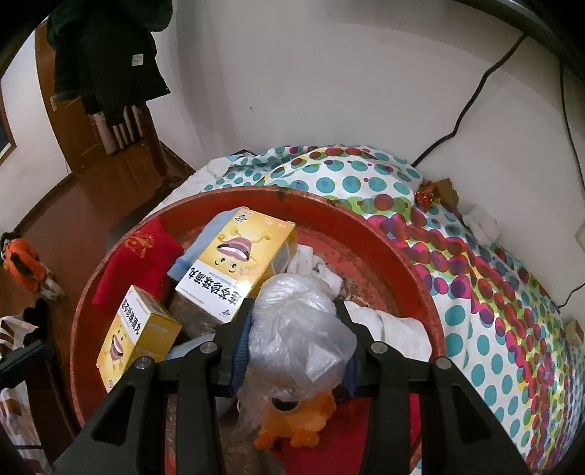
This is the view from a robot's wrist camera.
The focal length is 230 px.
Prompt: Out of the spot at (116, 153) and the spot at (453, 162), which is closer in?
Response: The spot at (453, 162)

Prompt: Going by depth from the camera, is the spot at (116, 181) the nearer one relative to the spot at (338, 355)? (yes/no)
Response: No

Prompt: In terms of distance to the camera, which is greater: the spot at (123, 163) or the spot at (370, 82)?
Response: The spot at (123, 163)

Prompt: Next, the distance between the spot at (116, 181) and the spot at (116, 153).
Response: Approximately 75.3 cm

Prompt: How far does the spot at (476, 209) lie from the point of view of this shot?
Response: Approximately 26.8 cm

